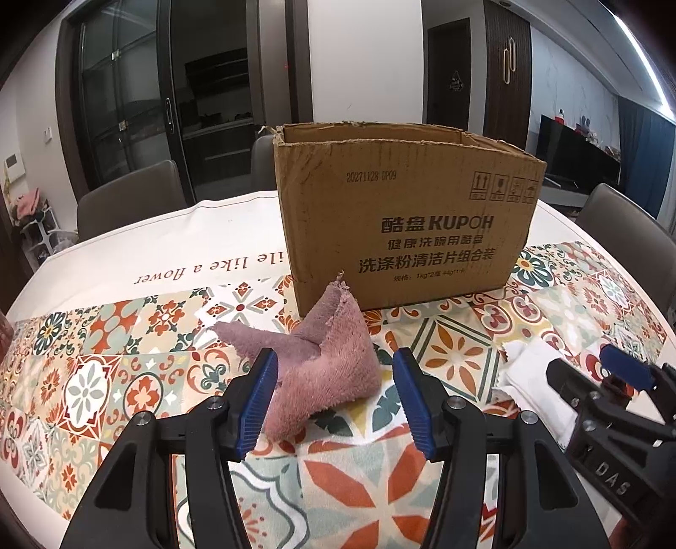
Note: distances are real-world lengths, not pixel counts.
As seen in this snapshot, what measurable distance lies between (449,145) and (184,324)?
0.923ft

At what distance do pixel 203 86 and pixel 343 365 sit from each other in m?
3.748

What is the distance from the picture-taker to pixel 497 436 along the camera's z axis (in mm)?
60

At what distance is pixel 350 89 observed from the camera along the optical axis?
100.3 centimetres

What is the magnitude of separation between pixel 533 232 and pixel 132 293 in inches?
25.60

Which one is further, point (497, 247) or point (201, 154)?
point (201, 154)

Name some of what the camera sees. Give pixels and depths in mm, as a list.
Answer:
- open cardboard box (405, 211): 173 mm
- crumpled pink towel (325, 371): 144 mm

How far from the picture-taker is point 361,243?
0.185 m

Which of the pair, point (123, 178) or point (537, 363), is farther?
point (123, 178)

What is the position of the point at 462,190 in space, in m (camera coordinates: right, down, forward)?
(0.094, -0.072, 0.166)

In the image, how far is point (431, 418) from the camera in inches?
2.78

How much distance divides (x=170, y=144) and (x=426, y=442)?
1587mm

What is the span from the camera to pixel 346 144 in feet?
0.454

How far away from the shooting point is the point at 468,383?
17.5cm

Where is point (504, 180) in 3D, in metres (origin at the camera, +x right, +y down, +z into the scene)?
(0.136, -0.085, 0.163)

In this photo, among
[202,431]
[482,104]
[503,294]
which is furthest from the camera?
[482,104]

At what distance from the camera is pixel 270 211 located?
42.3cm

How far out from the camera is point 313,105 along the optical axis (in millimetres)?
1038
